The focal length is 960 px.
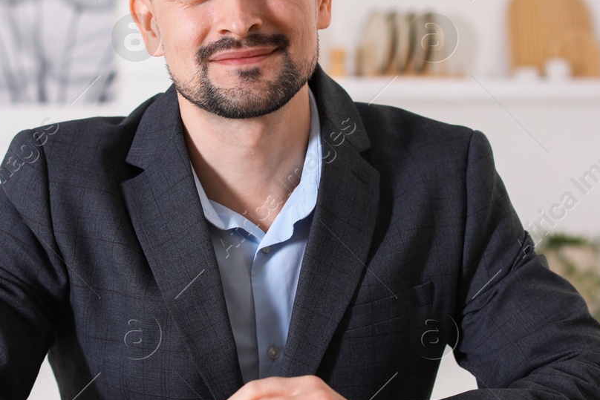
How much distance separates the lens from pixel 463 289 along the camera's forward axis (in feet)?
5.39

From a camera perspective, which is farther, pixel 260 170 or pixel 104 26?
pixel 104 26

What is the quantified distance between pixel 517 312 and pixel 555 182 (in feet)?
8.09

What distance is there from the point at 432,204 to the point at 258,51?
40 cm

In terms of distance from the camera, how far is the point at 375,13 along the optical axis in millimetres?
3622

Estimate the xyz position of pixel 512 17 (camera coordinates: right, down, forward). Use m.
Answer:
(0.85, -0.73, 3.83)

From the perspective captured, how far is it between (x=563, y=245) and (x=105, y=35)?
6.12ft

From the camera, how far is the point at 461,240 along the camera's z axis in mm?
1641

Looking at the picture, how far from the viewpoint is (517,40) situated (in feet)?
12.5

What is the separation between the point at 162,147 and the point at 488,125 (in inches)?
93.2

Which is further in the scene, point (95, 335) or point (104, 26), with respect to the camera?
point (104, 26)

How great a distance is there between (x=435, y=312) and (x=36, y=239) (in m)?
0.67

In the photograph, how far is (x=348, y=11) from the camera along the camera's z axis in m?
3.67

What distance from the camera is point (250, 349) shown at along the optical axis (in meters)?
1.59

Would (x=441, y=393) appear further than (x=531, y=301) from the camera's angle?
Yes

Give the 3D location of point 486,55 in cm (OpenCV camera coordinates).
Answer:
(75, -58, 385)

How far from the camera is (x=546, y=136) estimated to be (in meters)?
3.87

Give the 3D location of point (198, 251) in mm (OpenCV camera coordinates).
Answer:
(-163, 83, 1535)

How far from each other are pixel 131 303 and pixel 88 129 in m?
0.35

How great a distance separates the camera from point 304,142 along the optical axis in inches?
70.2

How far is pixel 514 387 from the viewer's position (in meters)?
1.32
